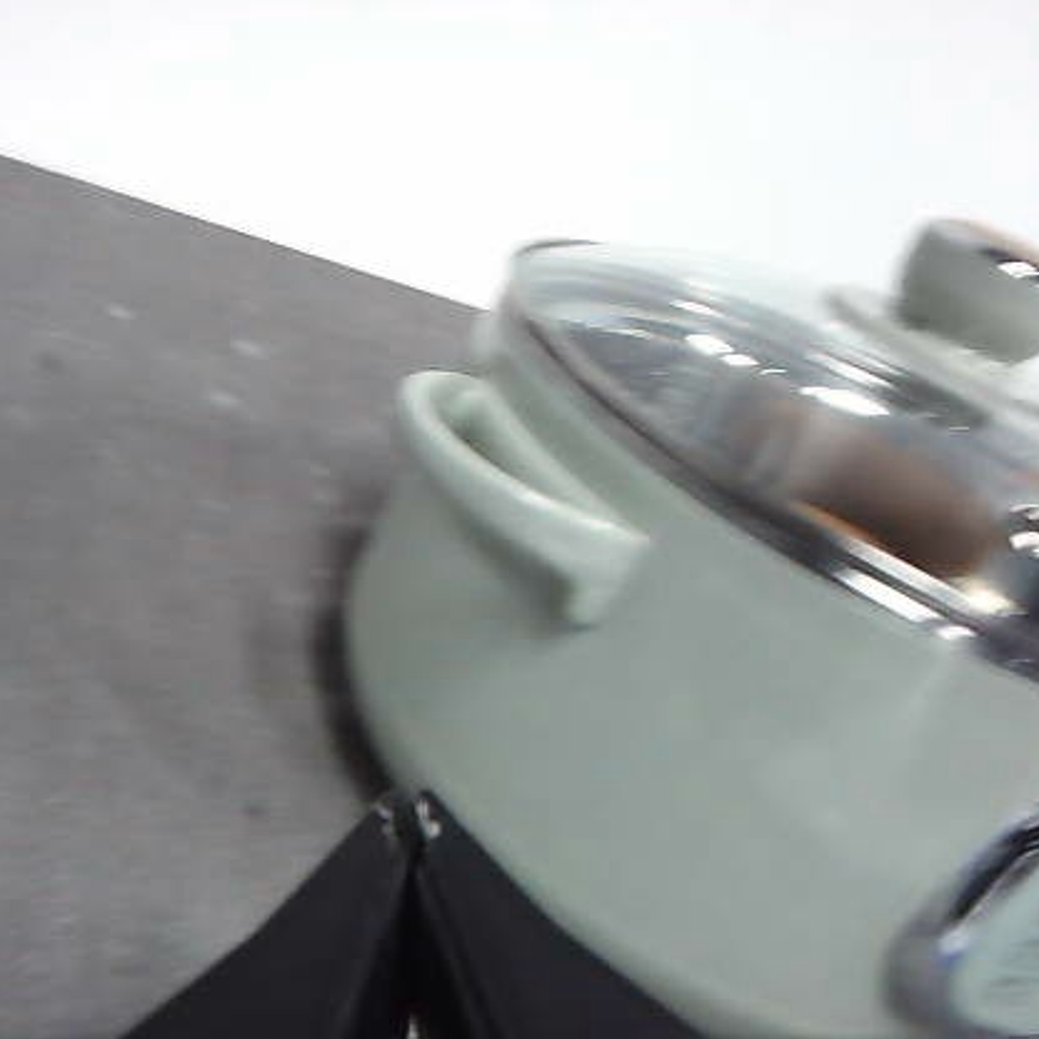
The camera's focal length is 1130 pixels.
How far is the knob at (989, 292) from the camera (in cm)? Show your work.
Physical span ≈ 2.8 cm
Opposite edges: (969, 346), (1010, 239)
Span in pixels = √((1010 - 969)² + (346 - 239)²) = 115 px
Depth = focal length · physical span / span in pixels = 1130 · 2.8 / 115 = 27.5 cm
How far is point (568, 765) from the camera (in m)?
0.26
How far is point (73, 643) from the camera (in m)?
0.34
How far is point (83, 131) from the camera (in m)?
0.71
